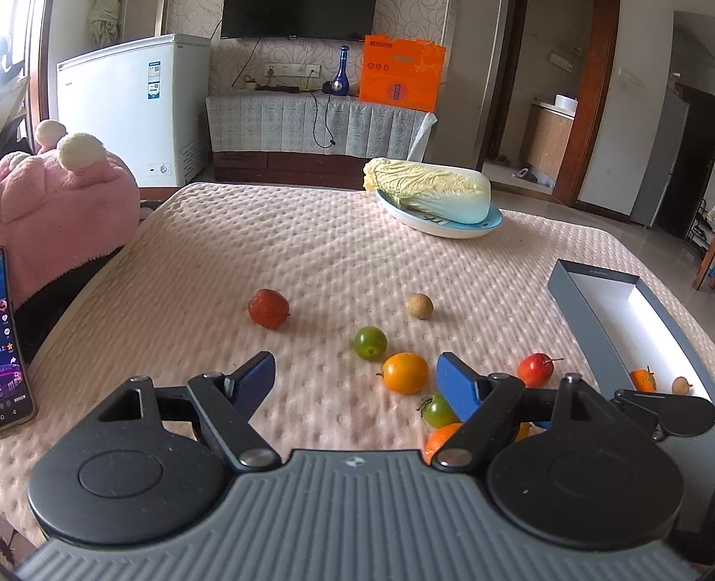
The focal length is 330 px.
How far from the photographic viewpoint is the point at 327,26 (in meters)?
1.478

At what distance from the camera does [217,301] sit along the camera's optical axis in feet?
0.956

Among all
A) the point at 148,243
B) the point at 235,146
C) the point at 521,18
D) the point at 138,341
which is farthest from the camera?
the point at 521,18

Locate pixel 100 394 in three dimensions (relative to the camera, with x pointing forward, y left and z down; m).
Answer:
(0.189, 0.194, 0.081)

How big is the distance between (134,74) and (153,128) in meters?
0.319

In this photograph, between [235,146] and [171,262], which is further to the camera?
[235,146]

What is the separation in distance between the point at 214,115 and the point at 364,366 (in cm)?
173.9

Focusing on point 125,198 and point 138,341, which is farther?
point 125,198

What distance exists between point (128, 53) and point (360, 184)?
146.4cm

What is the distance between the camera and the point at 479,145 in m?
2.005

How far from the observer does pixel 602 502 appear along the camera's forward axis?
3.9cm

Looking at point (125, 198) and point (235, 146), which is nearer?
point (125, 198)

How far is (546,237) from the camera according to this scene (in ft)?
1.703

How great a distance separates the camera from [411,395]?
242 millimetres

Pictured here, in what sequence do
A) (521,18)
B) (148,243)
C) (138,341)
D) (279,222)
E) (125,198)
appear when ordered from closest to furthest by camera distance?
1. (138,341)
2. (125,198)
3. (148,243)
4. (279,222)
5. (521,18)

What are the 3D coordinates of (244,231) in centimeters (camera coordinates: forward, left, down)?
(40.0, 14.3, -7.3)

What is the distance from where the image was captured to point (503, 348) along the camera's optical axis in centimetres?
29.1

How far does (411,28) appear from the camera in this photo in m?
1.552

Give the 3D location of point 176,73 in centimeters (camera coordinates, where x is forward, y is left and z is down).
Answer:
(116.0, 86.1, -101.9)

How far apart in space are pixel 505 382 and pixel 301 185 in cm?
180.8

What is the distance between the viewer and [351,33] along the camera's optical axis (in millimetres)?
1512

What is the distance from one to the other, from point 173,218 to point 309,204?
0.203 meters

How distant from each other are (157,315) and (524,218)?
61.2 cm
